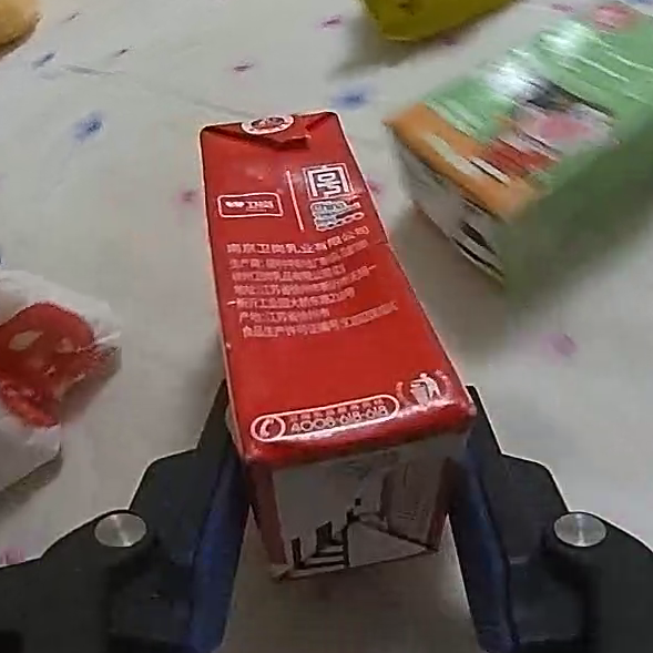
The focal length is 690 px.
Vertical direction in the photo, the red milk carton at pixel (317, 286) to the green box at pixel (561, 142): up.
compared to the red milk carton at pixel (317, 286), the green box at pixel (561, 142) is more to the right in this shot.
